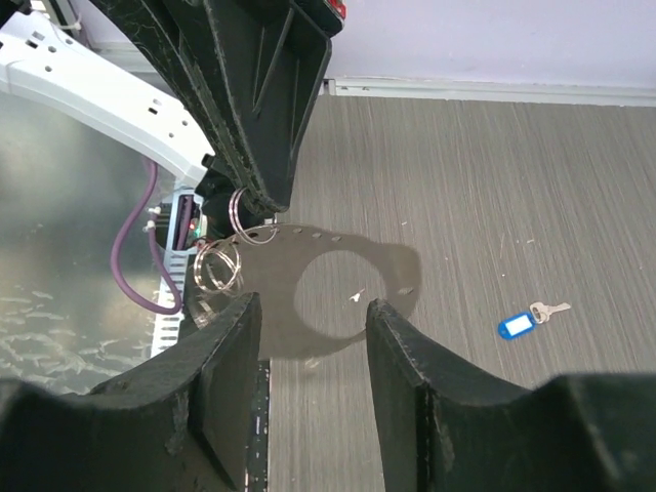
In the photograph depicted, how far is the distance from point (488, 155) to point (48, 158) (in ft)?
1.968

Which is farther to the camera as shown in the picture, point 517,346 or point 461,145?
point 461,145

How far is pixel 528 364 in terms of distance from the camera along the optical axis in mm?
505

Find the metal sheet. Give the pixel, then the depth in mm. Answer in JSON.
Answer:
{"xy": [46, 297], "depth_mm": 490}

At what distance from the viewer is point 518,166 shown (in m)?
0.632

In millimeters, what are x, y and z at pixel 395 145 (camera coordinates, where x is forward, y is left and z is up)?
(632, -95, 143)

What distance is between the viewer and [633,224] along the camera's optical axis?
602 mm

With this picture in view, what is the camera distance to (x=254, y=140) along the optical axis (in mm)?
163

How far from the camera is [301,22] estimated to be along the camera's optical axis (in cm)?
17.9

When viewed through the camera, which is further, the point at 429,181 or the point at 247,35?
the point at 429,181

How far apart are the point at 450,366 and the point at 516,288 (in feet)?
1.658

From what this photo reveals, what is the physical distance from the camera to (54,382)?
45.0 centimetres

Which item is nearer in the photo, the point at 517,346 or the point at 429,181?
the point at 517,346

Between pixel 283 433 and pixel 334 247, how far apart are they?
221 mm

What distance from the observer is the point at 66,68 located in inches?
14.60

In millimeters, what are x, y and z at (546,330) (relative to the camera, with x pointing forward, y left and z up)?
(525, -259, -100)

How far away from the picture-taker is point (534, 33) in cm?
68.1

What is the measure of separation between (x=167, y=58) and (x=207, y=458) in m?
0.141
